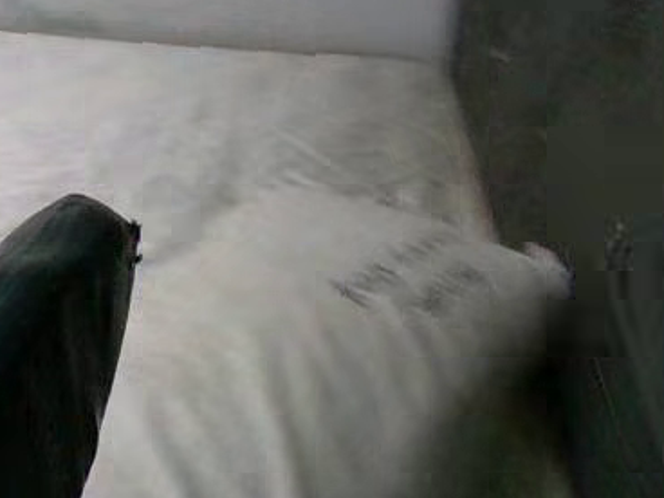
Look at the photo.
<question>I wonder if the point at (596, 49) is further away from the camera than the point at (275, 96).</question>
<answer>No</answer>
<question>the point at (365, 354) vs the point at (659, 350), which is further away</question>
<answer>point at (365, 354)</answer>
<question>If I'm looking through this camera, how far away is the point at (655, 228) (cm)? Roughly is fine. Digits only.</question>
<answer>10</answer>
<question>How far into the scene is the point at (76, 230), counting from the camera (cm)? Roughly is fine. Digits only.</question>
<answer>9</answer>
